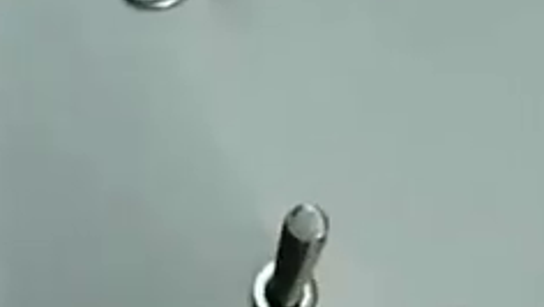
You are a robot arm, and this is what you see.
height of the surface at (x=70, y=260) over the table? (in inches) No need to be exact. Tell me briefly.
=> It's 0 inches up.
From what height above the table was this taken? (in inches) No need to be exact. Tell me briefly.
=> It's 6 inches up.
